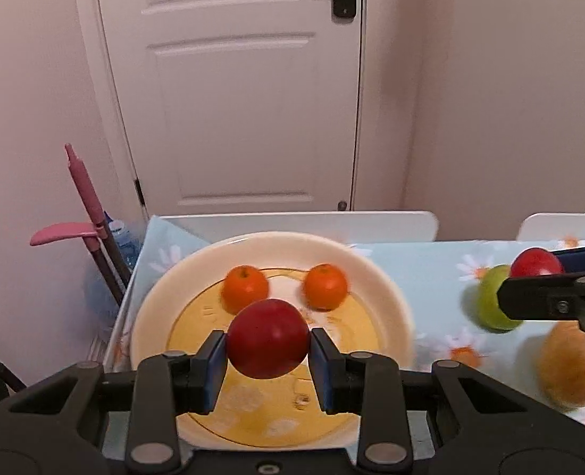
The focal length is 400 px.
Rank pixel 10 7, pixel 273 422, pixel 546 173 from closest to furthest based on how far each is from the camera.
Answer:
pixel 273 422 → pixel 546 173 → pixel 10 7

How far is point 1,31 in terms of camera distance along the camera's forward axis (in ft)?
1.95

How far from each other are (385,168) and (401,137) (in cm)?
13.0

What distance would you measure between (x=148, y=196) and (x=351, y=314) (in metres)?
1.22

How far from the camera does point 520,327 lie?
30.1 cm

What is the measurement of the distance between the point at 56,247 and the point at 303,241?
0.83 meters

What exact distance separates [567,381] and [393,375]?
0.22 metres

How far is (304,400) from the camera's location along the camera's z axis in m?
0.26

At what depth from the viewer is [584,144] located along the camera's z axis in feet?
1.47

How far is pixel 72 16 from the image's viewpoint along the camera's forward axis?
87.6 centimetres

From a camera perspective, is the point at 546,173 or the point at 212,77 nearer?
the point at 546,173

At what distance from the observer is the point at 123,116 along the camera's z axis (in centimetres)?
115.7

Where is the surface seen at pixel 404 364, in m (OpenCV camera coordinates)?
(0.075, 0.084, 0.247)

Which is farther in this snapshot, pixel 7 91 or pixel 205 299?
pixel 7 91

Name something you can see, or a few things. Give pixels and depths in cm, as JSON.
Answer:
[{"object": "tan fruit", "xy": [576, 368], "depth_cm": 21.2}, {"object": "red fruit", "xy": [268, 346], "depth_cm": 13.8}, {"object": "cream plate", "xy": [384, 291], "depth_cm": 29.9}]

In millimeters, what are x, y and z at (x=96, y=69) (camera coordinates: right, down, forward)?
(-595, -525, 1036)

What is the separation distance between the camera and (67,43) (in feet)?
2.90

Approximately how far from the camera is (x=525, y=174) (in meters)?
0.62
